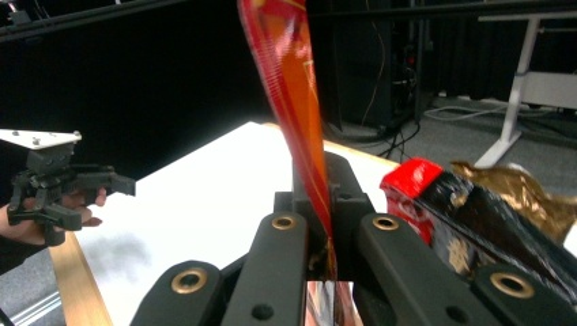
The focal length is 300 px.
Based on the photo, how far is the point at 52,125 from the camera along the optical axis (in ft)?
3.399

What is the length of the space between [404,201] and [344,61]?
1.482 meters

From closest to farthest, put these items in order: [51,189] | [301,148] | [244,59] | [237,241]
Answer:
[301,148] → [51,189] → [237,241] → [244,59]

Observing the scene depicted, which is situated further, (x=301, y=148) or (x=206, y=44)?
(x=206, y=44)

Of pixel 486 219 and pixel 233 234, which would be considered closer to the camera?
pixel 486 219

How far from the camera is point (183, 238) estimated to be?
0.504m

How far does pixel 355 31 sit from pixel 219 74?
0.716 m

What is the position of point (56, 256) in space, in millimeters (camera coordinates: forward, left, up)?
(537, 423, -170)

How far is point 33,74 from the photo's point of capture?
3.156 ft

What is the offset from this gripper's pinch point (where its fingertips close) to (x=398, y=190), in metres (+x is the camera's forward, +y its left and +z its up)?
(0.126, -0.081, -0.014)

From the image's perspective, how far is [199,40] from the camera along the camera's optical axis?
1.340 metres

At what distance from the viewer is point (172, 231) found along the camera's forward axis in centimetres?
52.5

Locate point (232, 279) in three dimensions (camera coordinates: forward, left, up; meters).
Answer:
(0.065, 0.012, -0.026)

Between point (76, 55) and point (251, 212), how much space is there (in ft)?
3.150

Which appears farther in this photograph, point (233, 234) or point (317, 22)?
point (317, 22)

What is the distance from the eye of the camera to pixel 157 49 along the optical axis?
3.997 ft

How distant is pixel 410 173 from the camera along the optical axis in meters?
0.238

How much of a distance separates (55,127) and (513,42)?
2.341 metres

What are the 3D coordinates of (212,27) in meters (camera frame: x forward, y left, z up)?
(1.372, 0.346, 0.635)

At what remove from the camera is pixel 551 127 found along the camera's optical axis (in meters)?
1.624

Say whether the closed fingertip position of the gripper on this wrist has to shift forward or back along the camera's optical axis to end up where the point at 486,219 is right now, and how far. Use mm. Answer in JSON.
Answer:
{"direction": "forward", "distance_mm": 63}

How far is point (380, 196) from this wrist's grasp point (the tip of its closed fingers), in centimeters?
42.4

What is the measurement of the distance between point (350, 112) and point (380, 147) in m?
0.287

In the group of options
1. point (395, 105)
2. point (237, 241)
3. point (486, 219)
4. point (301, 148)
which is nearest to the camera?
point (301, 148)

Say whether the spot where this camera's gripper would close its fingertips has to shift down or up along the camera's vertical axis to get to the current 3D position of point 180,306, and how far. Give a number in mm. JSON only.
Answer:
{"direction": "down", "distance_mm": 17}

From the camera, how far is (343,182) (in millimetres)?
91

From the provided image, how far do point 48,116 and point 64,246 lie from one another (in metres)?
0.695
